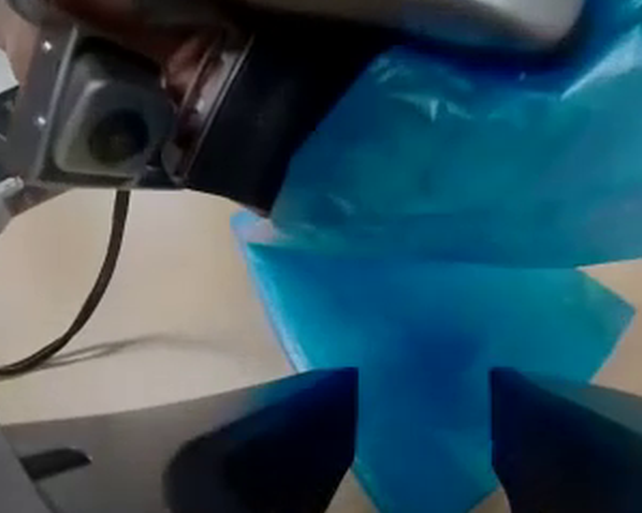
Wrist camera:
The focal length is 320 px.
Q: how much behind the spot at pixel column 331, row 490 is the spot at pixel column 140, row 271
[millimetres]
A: around 221 mm
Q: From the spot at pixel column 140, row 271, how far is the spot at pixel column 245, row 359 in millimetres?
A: around 163 mm
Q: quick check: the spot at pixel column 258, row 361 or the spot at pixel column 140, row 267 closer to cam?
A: the spot at pixel column 258, row 361
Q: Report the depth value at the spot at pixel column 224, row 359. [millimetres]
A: around 194 mm
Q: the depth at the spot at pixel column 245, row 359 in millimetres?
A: around 191 mm
